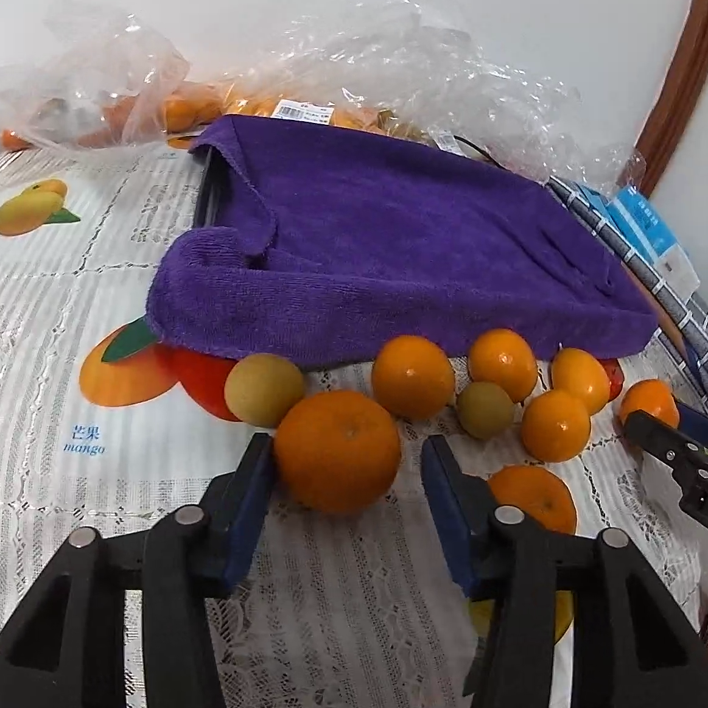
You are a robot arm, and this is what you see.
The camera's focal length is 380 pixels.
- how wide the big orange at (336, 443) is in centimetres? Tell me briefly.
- The big orange at (336, 443): about 3.6 cm.
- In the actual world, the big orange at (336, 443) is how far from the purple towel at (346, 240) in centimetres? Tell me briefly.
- They're about 14.5 cm apart.
